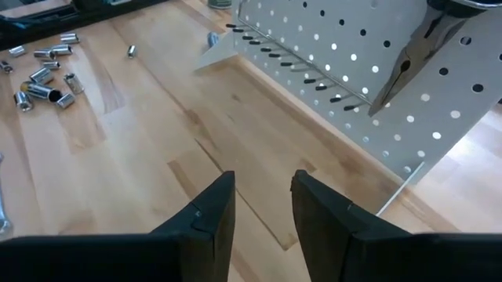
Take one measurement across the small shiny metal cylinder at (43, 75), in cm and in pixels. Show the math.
Physical span: about 2.7 cm
Opposite edges: (33, 81), (50, 72)
Span in pixels = sqrt((50 - 33)^2 + (81 - 72)^2) = 19 px
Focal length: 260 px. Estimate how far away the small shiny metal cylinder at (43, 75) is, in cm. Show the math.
Depth = focal length * physical span / span in pixels = 260 * 2.7 / 19 = 36.9 cm
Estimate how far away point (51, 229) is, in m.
0.248
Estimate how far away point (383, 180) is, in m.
0.276
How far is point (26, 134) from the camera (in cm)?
32.9
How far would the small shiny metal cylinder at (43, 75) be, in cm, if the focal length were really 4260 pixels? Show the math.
Depth = focal length * physical span / span in pixels = 4260 * 2.7 / 19 = 605.4 cm
